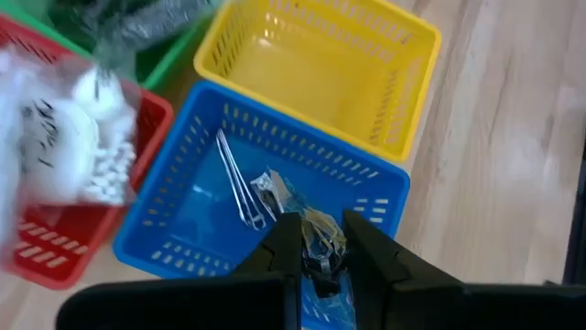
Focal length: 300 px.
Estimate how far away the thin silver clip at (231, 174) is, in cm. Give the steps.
True size ≈ 7.4 cm
Opposite edges: (216, 141), (258, 229)
Size in pixels = √((258 - 216)² + (229 - 141)²) = 98 px
Distance = focal length · true size / size in pixels = 300 · 7.4 / 98 = 22.7 cm
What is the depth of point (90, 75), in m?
0.153
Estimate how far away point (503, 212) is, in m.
0.280
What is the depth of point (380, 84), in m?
0.265
